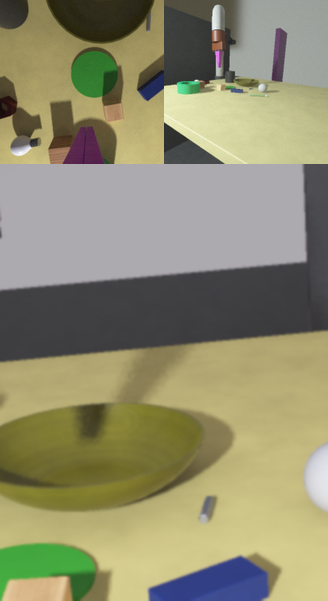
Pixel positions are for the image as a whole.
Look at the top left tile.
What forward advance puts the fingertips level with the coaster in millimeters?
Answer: 127
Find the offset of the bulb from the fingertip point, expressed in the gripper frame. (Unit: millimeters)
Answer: 129 left / 79 down / 93 forward
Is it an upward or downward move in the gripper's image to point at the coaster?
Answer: up
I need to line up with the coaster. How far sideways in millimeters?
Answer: 11 right
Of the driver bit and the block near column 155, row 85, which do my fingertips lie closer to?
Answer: block
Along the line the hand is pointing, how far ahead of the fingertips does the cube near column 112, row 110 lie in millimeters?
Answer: 96
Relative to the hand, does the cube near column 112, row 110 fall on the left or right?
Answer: right
